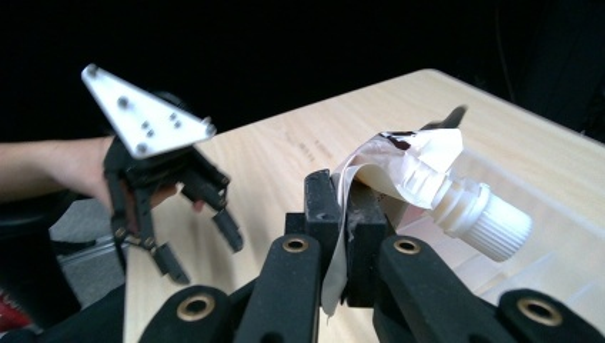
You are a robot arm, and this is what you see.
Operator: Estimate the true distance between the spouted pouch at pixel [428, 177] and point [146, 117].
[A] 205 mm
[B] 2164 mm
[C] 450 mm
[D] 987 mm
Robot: [A]
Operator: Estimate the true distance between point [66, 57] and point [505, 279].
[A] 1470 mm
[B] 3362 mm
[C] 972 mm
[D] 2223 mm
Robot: [C]
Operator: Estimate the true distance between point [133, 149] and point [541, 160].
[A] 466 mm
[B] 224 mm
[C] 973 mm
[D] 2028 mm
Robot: [A]
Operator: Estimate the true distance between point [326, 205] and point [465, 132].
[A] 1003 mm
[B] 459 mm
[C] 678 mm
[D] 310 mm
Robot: [B]
